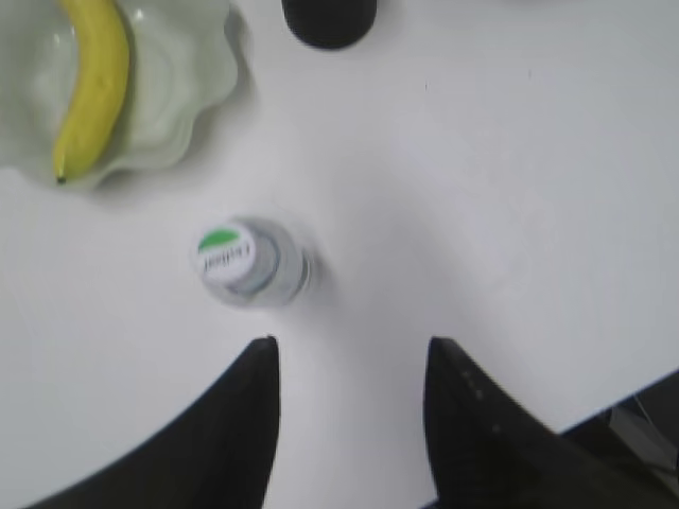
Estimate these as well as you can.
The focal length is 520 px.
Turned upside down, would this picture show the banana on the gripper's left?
No
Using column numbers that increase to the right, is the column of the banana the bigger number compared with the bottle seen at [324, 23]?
No
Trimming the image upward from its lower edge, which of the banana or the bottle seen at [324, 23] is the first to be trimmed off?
The banana
